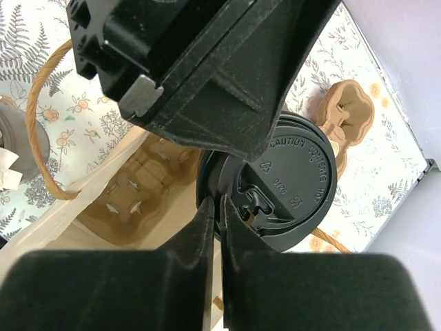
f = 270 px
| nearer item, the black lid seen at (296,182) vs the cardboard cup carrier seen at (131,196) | the black lid |
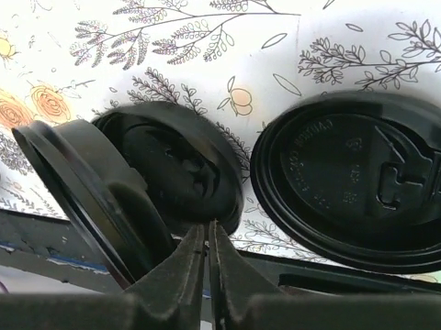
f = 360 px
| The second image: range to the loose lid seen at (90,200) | 5 inches |
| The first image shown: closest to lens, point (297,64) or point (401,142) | point (297,64) |
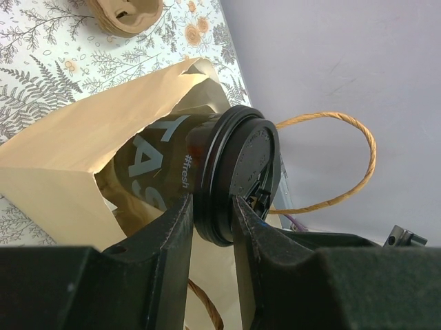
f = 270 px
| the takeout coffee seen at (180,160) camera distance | 6 inches |
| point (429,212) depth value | 23 inches |
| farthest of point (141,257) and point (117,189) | point (117,189) |
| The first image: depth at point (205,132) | 4 inches |
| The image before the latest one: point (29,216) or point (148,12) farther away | point (29,216) |
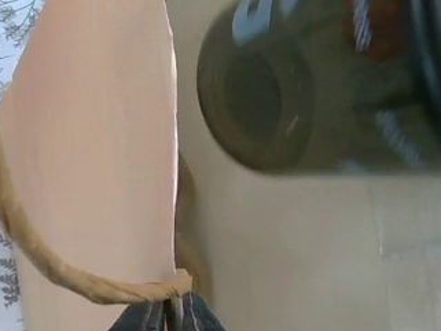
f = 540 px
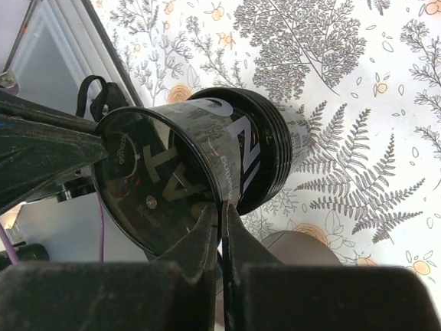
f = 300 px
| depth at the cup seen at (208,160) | 5 inches |
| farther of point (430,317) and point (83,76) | point (83,76) |
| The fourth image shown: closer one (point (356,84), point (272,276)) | point (356,84) |
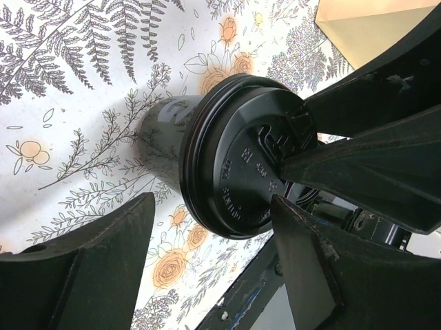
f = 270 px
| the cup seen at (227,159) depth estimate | 5 inches |
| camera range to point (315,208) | 18 inches |
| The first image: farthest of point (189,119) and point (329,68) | point (329,68) |
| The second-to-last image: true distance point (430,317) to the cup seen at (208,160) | 4 inches |
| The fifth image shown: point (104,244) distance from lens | 20 inches |
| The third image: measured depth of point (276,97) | 26 inches |
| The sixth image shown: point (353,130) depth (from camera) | 7 inches |
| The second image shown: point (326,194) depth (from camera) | 7 inches |
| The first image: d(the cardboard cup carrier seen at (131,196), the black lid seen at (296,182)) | 12 inches |
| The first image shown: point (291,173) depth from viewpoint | 7 inches |
